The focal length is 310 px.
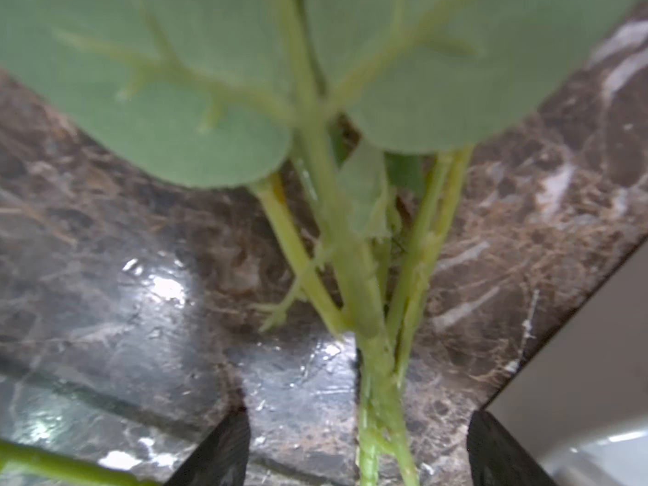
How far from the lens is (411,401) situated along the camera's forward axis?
0.102 meters

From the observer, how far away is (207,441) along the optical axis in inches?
3.18

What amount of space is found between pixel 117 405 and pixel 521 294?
12.4 cm

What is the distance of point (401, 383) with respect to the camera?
9.8 cm

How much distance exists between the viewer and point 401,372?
0.311ft

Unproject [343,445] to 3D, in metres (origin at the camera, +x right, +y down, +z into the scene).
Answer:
(0.007, 0.066, 0.105)

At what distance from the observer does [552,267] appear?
91 millimetres

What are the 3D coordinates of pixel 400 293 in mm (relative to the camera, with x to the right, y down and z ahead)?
(22, 13, 84)

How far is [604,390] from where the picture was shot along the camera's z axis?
8.1 centimetres

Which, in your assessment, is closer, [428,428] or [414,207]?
[414,207]

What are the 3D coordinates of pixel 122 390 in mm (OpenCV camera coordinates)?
(-54, 38, 89)

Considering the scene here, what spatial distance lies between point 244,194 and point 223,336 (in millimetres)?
38

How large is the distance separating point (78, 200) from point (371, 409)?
0.091 meters

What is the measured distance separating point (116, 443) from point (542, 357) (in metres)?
0.137

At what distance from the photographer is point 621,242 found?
90 millimetres

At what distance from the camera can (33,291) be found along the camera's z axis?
0.257 ft

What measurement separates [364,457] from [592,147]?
11.5cm

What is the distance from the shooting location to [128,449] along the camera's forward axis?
96 millimetres

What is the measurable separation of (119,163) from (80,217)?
0.015 meters
